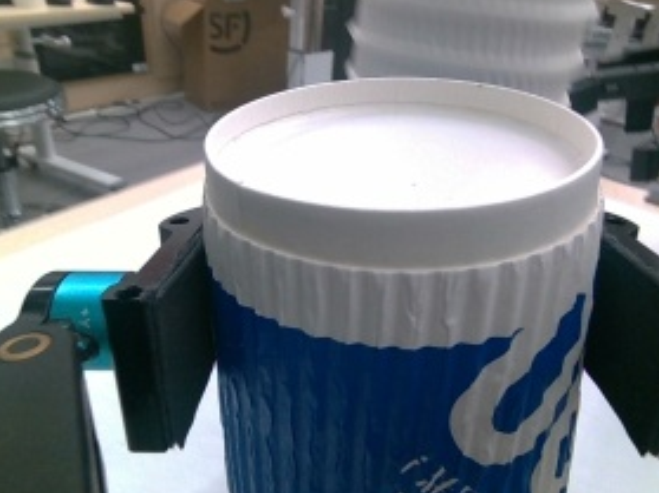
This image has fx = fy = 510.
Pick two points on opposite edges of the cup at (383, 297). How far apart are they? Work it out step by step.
Physical size ≈ 5.9 cm
Edge pixels: (216, 297), (591, 297)
Size in pixels = 591 - 216 = 375 px
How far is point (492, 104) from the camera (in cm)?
9.9
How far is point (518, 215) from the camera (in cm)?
6.5
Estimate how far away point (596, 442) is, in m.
0.289
